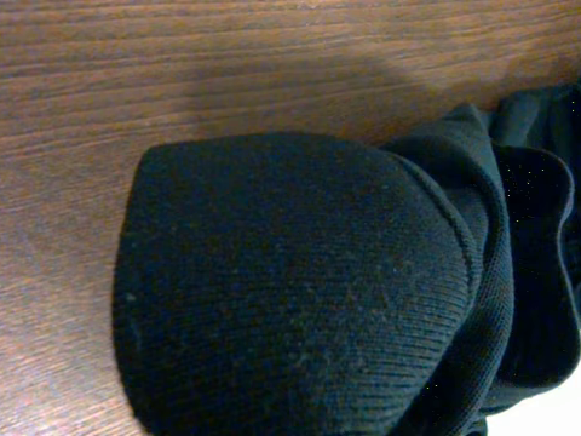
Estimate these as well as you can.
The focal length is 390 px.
Prompt: Is it the case that point (236, 108) is closer to the camera than point (573, 414)? Yes or no?
Response: Yes

Prompt: Is it the case that point (360, 42) is closer to the camera than point (58, 104)? Yes or no?
Response: No

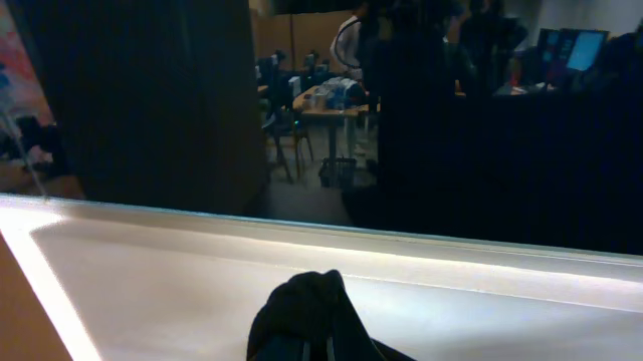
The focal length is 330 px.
Prompt: Is it the case that point (427, 344) is closer to the camera than point (54, 318)? Yes or no?
Response: Yes

Prompt: Is it the case that point (167, 215) is closer to the camera than point (294, 318)? Yes or no?
Response: No

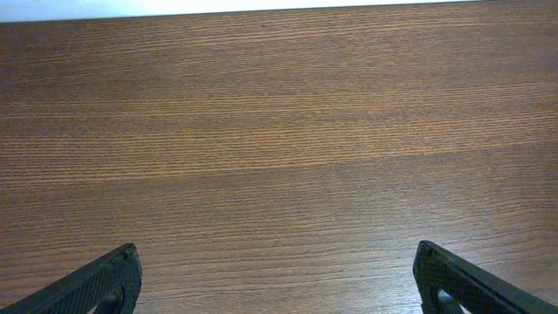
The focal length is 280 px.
Prompt: Is it the case that point (459, 105) is closer to the camera than point (124, 256)? Yes or no?
Response: No

